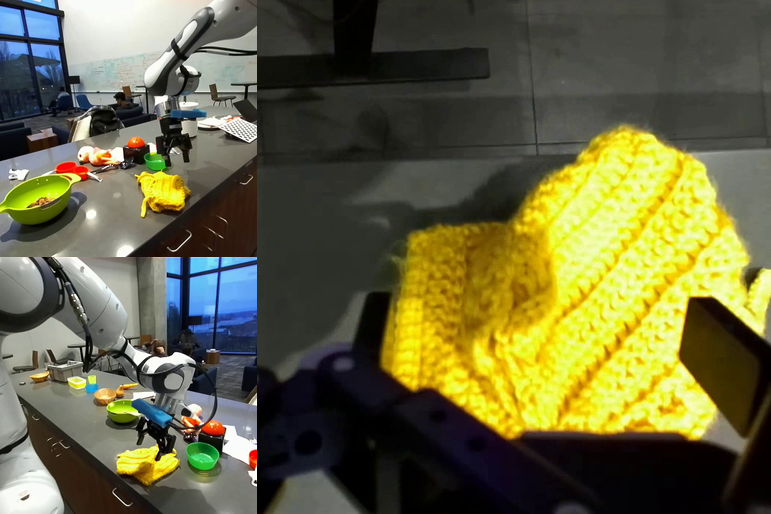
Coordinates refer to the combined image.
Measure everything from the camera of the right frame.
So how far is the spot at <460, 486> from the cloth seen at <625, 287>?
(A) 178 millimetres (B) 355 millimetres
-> (A)
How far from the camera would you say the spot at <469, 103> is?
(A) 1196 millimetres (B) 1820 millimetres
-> (A)
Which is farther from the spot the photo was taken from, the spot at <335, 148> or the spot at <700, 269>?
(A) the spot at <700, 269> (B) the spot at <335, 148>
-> (B)
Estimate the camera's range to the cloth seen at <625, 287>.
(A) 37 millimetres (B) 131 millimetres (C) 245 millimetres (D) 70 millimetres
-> (C)
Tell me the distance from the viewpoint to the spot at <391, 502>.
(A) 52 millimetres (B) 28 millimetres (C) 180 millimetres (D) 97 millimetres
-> (D)
